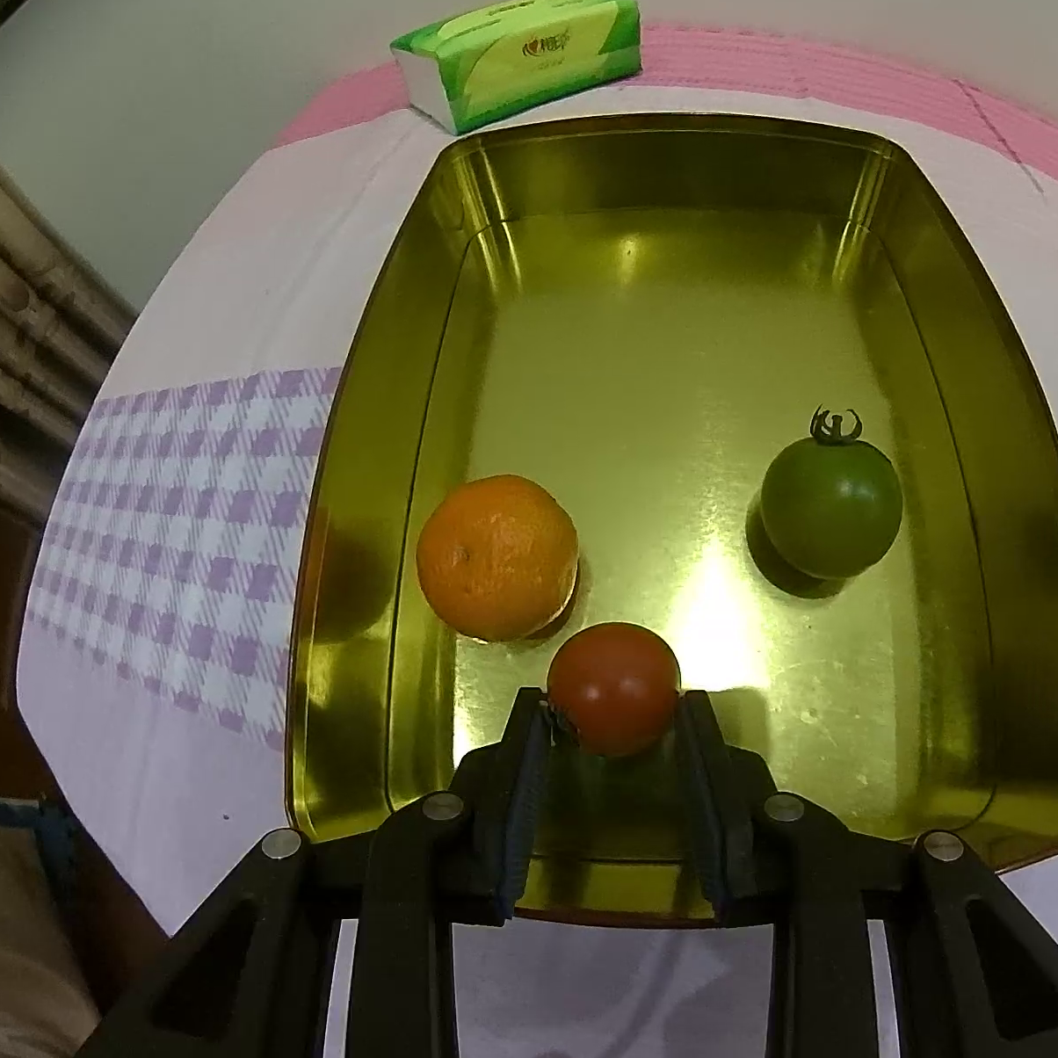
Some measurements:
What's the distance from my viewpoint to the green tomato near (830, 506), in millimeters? About 119 millimeters
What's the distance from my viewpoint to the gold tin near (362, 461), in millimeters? About 127 millimeters
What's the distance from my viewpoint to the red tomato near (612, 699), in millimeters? About 107 millimeters
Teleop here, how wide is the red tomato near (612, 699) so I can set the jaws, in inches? About 1.1 inches
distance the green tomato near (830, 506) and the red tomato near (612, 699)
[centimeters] About 6.7 centimeters
